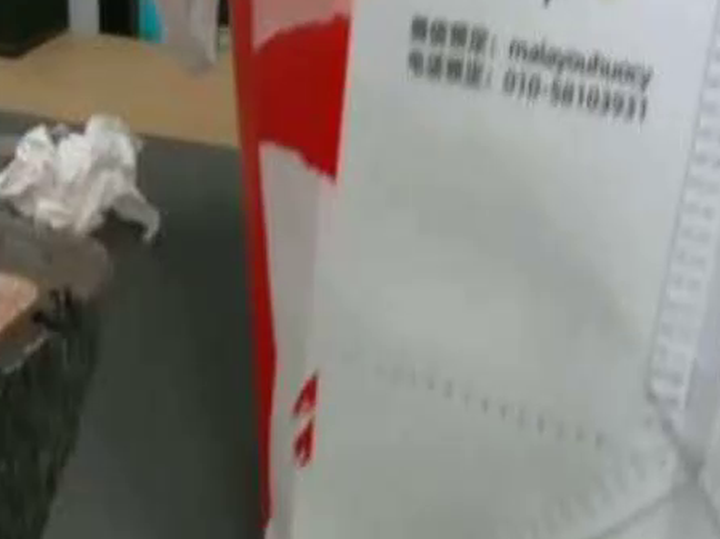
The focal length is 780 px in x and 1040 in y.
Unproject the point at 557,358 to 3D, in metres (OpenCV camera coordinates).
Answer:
(0.050, 0.017, 0.196)

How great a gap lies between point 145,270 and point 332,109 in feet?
0.94

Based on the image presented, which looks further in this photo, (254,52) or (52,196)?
(52,196)

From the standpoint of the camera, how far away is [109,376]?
37.9cm

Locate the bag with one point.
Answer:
(587, 230)

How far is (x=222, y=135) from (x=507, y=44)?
483 millimetres

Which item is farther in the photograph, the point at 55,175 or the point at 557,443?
the point at 55,175

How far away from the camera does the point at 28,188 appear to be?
0.47 metres

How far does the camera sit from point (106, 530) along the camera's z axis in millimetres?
302

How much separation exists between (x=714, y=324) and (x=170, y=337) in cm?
29.1

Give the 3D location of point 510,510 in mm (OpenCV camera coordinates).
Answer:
(40, 48, 205)

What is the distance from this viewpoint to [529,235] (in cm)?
19.3

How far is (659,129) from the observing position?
0.18m

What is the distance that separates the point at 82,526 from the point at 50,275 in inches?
6.34

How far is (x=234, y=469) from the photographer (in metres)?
0.34

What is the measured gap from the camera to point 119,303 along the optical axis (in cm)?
42.8

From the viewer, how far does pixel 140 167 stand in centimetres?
57.5

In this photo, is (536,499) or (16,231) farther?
(16,231)
